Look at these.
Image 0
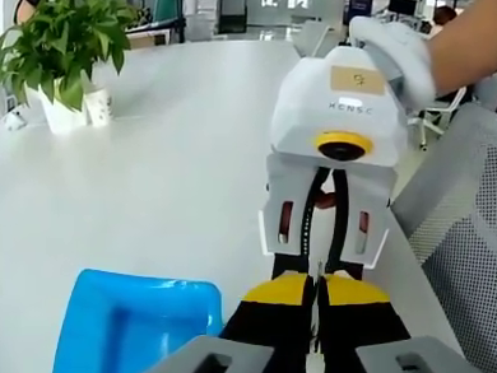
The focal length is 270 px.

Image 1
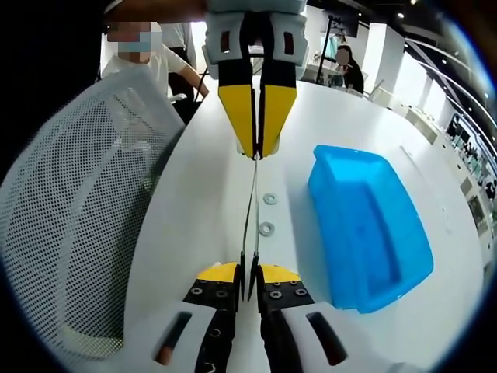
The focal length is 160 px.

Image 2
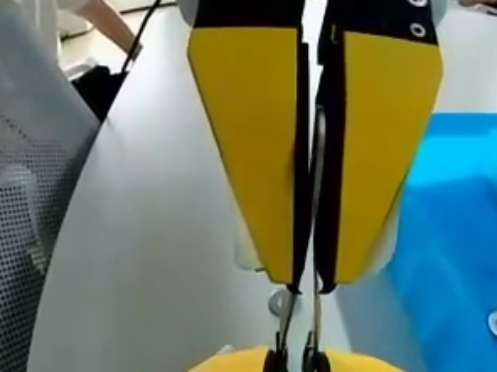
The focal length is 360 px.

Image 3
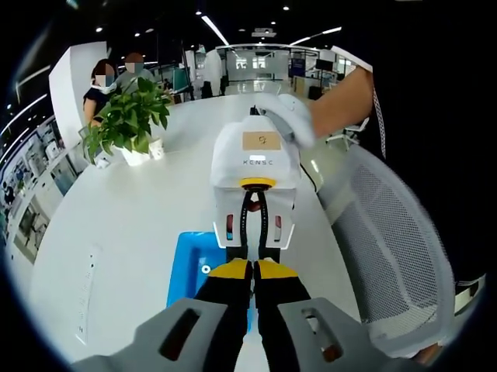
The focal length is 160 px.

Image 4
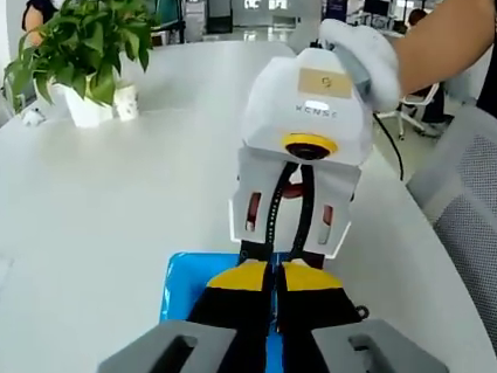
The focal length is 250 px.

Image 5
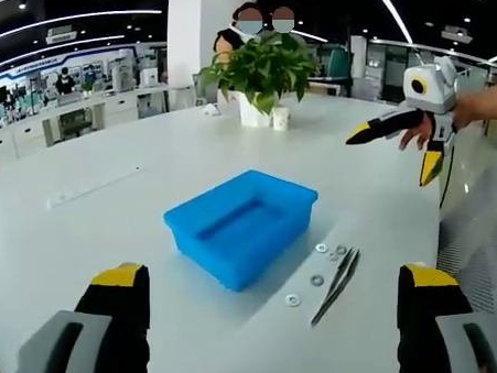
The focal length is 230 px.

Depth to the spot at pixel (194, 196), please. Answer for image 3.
15.9 inches
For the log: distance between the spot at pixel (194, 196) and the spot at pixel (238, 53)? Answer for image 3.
226.7 inches
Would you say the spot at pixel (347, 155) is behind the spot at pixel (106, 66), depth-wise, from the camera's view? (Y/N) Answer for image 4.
N
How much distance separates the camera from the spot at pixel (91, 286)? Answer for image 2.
6.9 inches
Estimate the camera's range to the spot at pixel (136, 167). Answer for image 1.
7.4 inches
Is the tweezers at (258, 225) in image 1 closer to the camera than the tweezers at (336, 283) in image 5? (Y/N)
Y
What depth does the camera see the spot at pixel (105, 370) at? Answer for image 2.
5.5 inches
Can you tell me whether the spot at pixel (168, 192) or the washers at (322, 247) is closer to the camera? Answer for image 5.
the washers at (322, 247)
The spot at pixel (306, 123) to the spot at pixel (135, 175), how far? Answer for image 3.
24.4 inches
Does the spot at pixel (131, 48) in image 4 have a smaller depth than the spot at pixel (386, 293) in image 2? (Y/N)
N
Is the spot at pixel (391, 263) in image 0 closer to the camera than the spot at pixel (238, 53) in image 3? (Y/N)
Y
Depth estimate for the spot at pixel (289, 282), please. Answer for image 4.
3.8 inches
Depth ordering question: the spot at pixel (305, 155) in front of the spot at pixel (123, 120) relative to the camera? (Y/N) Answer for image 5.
Y
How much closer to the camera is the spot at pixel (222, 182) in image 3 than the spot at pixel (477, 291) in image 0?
2.1 inches
